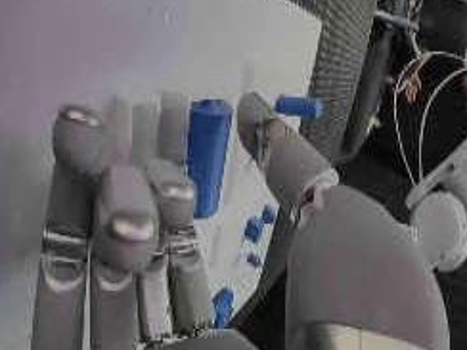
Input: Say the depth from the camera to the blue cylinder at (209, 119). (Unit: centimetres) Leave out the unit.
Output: 14.2
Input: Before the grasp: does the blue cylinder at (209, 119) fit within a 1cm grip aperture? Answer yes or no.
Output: No.
